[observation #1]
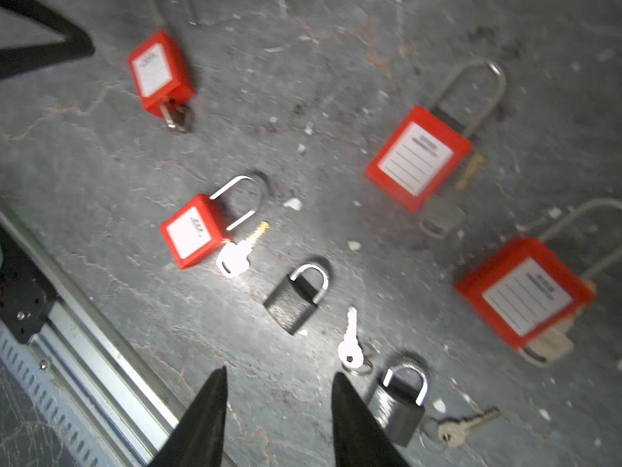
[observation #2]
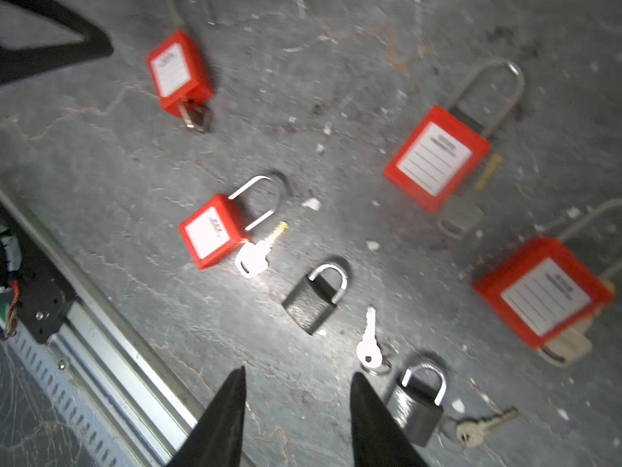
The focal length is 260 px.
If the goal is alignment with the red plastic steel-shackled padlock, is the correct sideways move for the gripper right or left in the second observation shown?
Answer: Right
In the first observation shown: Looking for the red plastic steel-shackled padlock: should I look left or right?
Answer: Right
